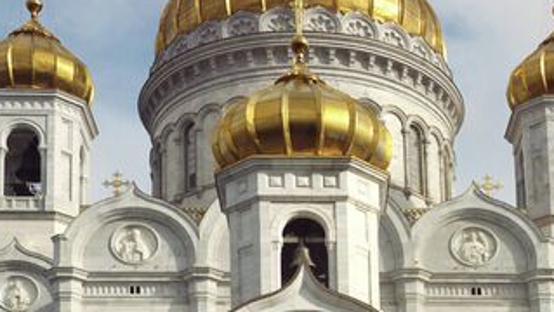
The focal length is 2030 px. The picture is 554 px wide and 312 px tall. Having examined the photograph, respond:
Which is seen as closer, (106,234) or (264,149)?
(264,149)

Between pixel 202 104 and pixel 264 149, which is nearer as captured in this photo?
pixel 264 149

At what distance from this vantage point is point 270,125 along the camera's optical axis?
88.6 ft

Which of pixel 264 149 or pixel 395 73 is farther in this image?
pixel 395 73

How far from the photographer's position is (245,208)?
88.3 feet

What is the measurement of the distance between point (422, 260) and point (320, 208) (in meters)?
9.26

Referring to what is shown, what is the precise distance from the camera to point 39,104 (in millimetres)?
37518

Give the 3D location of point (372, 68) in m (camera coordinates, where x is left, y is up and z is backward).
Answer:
(-1.85, 1.70, -39.43)

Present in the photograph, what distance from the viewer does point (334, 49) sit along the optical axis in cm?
3903

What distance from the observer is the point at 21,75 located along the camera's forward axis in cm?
3761

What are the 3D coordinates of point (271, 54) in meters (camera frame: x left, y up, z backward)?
(0.10, 1.95, -38.99)

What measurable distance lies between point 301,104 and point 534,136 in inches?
474

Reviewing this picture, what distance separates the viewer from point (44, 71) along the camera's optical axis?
37.6 metres

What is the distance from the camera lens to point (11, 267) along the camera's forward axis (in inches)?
1406

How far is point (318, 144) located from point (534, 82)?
12.2 m

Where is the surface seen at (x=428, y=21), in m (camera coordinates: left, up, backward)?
(-3.07, 2.74, -41.28)

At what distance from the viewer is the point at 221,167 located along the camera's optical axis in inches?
1095

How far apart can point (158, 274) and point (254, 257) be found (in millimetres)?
8767

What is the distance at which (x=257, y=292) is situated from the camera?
2635 centimetres

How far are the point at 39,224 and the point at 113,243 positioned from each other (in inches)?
78.2

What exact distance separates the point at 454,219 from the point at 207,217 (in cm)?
441
